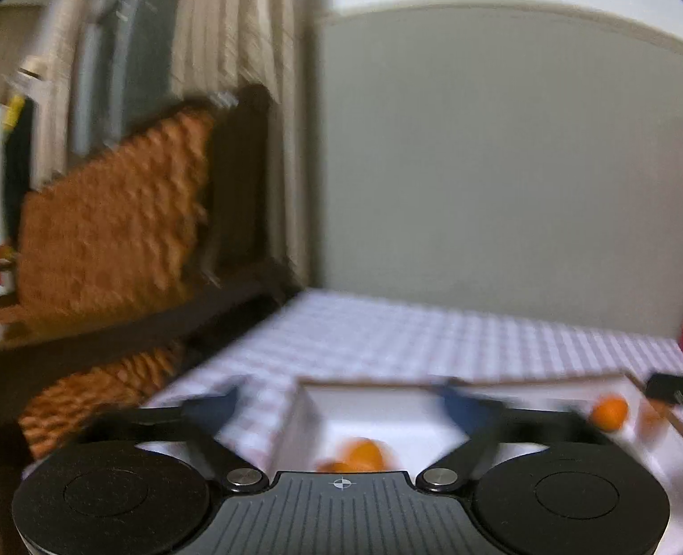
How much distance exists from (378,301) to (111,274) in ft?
1.792

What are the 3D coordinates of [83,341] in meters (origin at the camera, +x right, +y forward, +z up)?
(-0.245, 0.243, -0.056)

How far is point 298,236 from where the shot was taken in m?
0.609

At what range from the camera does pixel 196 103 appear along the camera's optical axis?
0.549 metres

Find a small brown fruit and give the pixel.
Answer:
(332, 467)

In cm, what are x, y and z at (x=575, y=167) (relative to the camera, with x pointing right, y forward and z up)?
(37.2, 41.8, 18.2)

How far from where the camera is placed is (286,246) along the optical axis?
0.615 meters

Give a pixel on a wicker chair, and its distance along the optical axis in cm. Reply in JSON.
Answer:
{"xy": [119, 241], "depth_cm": 57.4}

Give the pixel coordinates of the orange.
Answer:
(365, 454)

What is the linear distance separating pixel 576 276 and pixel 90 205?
42.75 inches

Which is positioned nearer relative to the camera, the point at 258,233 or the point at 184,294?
the point at 184,294

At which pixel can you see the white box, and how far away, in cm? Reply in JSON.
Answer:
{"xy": [388, 393], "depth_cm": 25.4}

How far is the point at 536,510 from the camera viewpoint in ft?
0.138

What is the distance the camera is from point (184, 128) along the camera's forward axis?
51.1 cm

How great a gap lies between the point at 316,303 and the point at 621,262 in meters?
0.538

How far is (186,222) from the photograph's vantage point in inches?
19.32

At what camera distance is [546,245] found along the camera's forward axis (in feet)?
1.543

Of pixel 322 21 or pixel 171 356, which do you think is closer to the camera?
pixel 171 356

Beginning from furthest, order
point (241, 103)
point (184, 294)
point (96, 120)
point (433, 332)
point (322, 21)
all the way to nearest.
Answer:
point (96, 120) > point (322, 21) > point (241, 103) > point (433, 332) > point (184, 294)

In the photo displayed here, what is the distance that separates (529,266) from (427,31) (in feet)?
1.474

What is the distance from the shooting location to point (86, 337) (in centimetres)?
24.7
